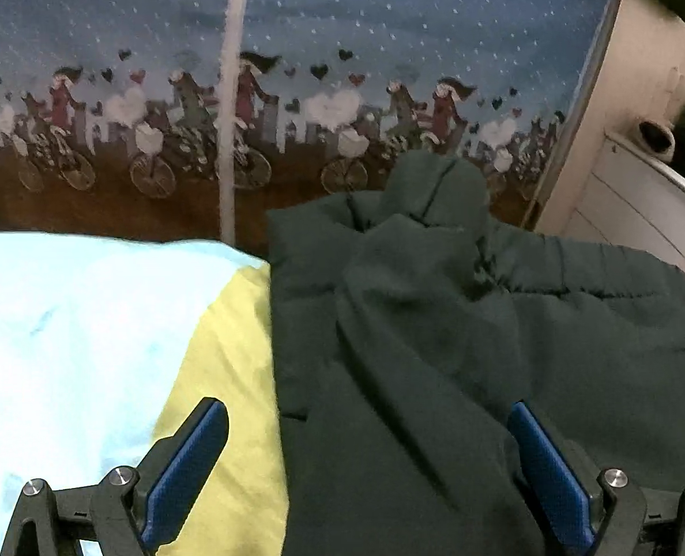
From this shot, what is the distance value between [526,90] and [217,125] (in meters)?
0.632

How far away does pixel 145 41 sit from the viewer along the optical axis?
41.8cm

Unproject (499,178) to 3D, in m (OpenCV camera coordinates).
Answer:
(0.373, -0.245, 0.779)

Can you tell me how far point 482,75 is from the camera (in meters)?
0.577

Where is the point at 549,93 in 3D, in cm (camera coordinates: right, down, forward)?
(47.1, -44.4, 64.9)

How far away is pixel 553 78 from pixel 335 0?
522 millimetres

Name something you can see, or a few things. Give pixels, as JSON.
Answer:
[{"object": "bed", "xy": [46, 329]}]

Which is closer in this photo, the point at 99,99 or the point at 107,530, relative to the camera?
the point at 107,530

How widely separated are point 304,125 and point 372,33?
204 millimetres

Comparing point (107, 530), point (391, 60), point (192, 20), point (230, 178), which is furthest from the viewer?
point (230, 178)

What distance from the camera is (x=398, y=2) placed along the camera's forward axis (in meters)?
0.462

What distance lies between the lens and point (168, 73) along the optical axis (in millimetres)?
466

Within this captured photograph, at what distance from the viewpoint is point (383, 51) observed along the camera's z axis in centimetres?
51.9

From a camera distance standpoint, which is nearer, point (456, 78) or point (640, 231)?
point (456, 78)

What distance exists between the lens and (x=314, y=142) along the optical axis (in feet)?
2.006

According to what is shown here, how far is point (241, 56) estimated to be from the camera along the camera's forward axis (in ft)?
1.571

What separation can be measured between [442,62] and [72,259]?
634 mm

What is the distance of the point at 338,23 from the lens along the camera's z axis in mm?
473
